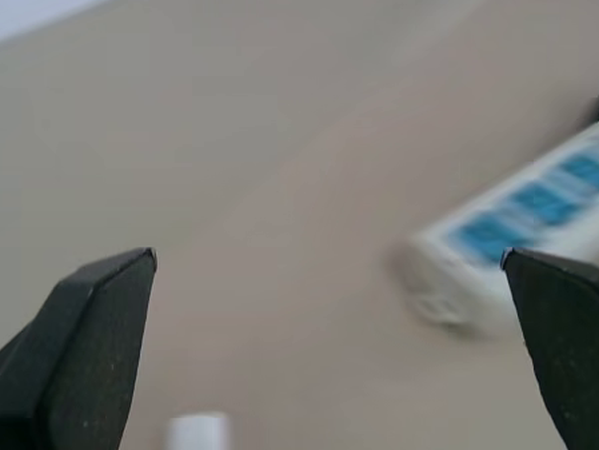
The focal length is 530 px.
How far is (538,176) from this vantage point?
0.32 meters

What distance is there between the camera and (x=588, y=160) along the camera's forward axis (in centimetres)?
32.6

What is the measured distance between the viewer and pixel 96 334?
71 millimetres

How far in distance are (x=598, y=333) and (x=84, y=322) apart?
0.07 m

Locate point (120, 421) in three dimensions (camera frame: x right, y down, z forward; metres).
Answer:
(-0.028, 0.031, 0.081)

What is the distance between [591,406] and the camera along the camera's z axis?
76mm

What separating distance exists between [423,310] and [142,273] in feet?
0.76

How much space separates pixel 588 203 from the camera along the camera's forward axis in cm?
30.2

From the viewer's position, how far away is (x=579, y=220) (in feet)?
0.97

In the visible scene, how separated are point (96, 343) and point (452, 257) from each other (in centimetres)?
24.3

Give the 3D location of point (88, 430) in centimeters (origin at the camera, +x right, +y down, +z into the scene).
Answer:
(-2.8, 2.7, 6.8)

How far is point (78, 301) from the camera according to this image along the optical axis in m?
0.07

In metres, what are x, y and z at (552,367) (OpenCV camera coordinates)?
(0.042, 0.024, 0.088)

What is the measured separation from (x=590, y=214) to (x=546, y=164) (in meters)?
0.05

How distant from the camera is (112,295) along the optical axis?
0.255 ft

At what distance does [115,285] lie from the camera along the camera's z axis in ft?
0.26
